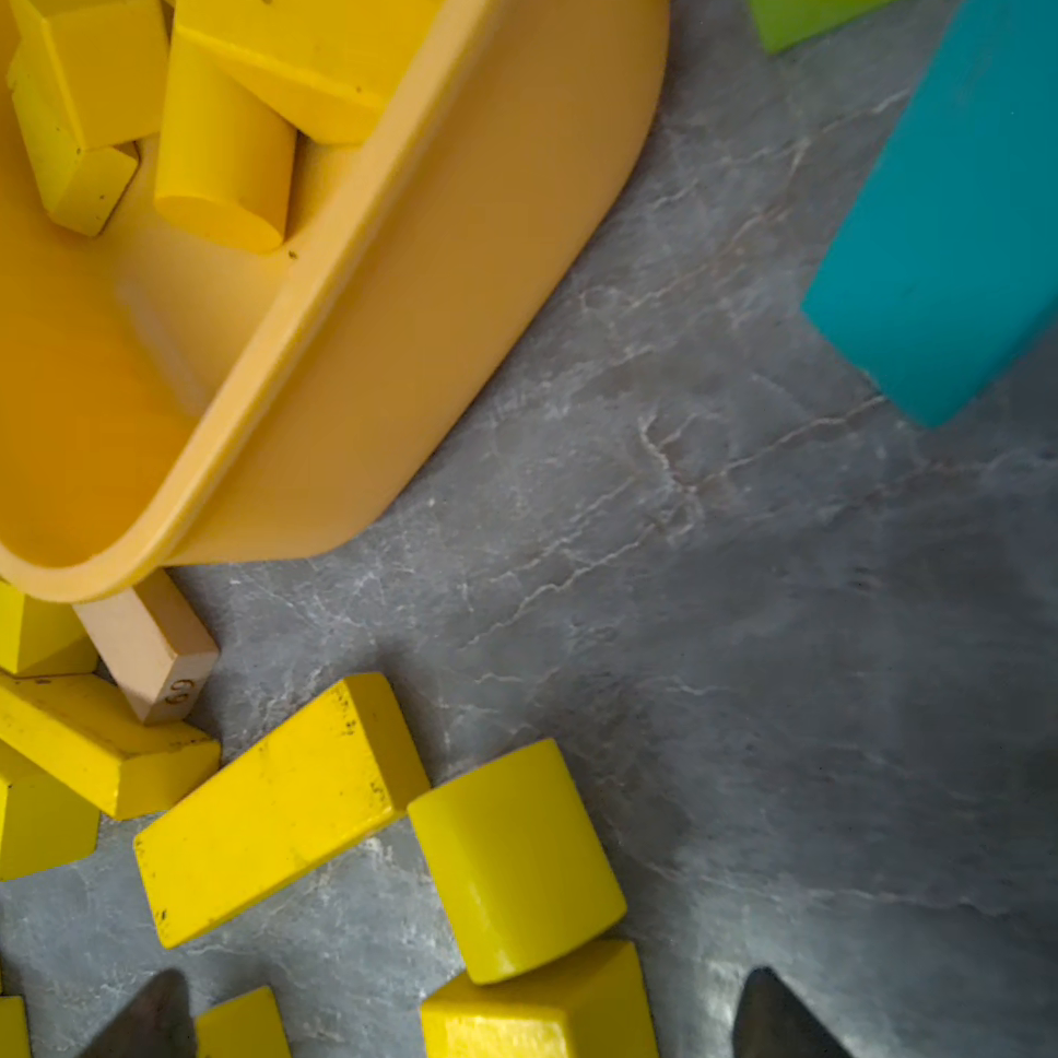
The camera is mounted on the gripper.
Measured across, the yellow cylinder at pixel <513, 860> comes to 0.029 m.
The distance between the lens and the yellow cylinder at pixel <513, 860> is 0.122 m.
